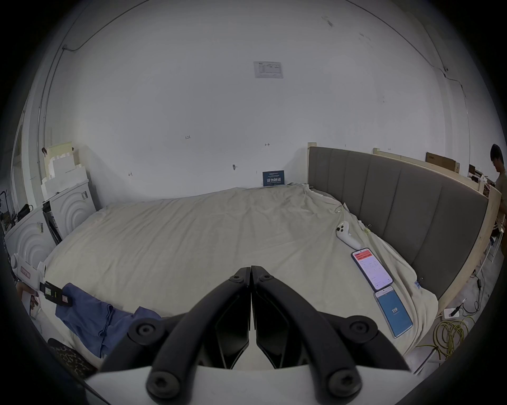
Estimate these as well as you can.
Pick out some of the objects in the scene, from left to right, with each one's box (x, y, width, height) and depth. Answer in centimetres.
- dark blue sign: [263, 170, 22, 16], 121.0 cm
- white game controller: [336, 221, 26, 29], 47.6 cm
- smartphone: [351, 248, 42, 43], 33.8 cm

